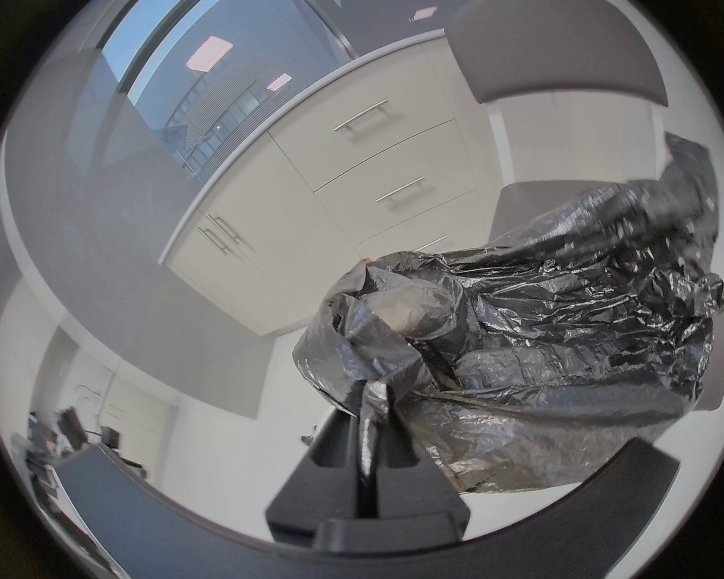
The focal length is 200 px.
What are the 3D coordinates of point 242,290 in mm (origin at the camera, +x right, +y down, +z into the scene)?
(-544, 0, 805)

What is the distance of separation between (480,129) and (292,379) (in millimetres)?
1200

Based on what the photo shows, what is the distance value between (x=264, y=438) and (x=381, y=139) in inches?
48.31

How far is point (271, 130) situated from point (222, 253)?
19.43 inches

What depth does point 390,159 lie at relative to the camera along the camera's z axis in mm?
463

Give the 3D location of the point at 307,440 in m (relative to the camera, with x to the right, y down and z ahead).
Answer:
(-0.179, 0.495, 0.535)

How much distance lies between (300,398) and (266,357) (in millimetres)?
403

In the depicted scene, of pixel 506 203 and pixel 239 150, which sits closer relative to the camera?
pixel 506 203

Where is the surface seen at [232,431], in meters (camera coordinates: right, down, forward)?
(-0.742, 0.809, 0.832)

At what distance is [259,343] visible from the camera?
1.042 m

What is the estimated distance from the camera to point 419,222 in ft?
1.963

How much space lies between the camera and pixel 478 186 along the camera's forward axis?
501 millimetres

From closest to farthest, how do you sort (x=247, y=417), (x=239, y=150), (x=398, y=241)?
1. (x=239, y=150)
2. (x=398, y=241)
3. (x=247, y=417)

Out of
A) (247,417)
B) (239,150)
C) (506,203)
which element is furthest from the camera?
(247,417)

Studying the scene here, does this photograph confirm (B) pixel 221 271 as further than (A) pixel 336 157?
Yes

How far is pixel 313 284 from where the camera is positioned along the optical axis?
0.788 metres

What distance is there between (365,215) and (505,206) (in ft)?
1.317

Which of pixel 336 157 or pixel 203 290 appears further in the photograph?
pixel 203 290

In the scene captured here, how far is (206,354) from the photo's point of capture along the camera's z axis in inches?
28.93

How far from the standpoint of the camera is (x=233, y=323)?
935 mm

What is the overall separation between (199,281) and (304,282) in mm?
537

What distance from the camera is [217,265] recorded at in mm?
701

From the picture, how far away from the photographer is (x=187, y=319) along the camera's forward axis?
711 millimetres
